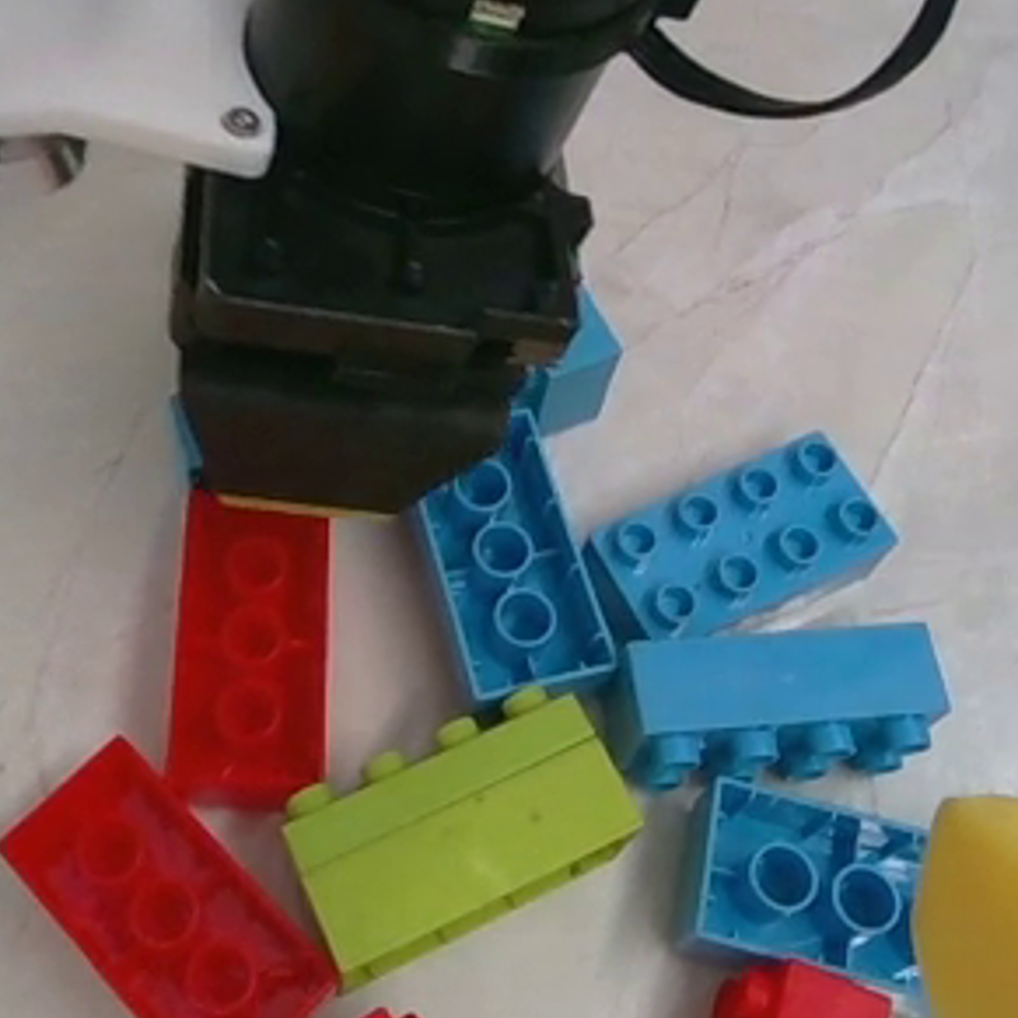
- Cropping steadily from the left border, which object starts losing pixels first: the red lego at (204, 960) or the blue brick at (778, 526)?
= the red lego
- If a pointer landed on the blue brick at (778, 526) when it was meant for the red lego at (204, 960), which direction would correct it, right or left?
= left
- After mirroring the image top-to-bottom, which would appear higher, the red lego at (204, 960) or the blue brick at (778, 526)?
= the red lego
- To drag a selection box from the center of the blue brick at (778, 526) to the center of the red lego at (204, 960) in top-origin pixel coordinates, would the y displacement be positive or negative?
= positive
